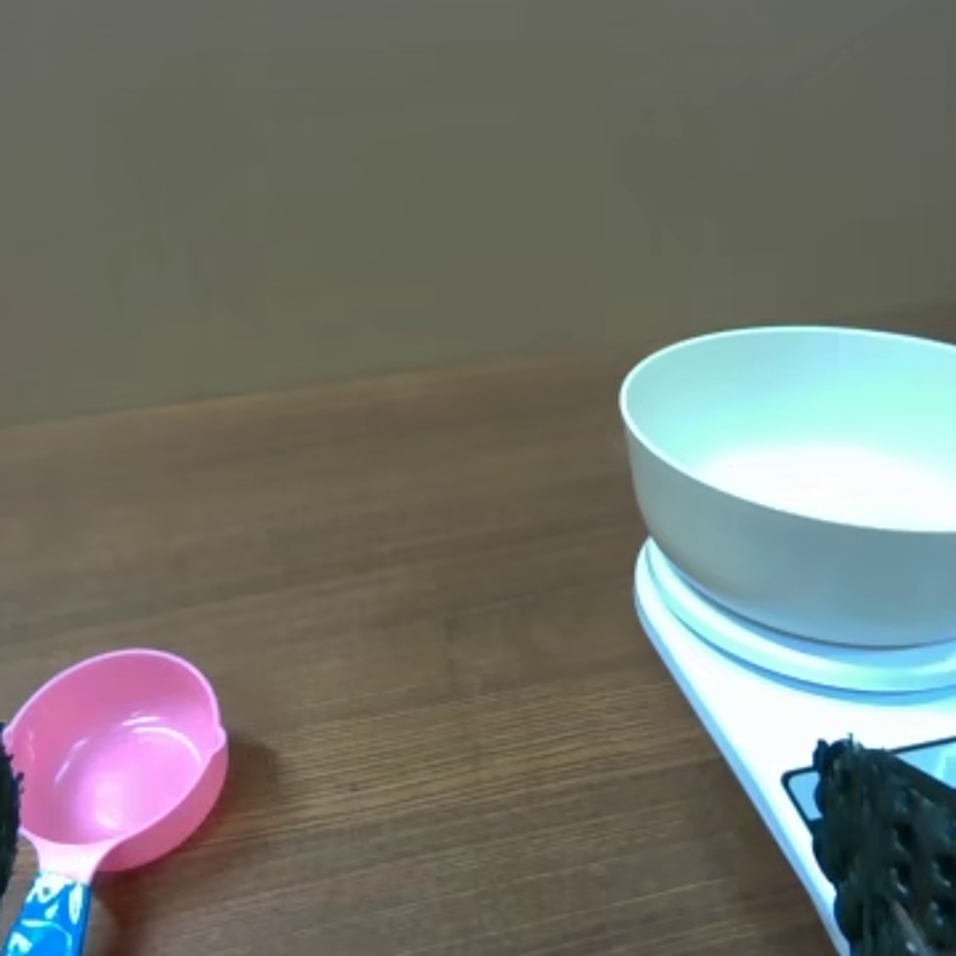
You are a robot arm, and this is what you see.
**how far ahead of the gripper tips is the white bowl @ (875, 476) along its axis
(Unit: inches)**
approximately 10.6 in

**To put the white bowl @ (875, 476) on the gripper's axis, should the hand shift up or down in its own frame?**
down

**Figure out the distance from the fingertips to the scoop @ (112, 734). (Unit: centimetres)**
approximately 25.7 cm

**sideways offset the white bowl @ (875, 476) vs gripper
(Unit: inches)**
7.6 in right

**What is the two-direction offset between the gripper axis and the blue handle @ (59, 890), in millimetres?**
110 mm left and 145 mm down

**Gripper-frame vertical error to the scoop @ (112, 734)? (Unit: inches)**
5.9 in down

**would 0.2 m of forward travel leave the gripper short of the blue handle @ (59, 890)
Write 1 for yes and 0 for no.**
0

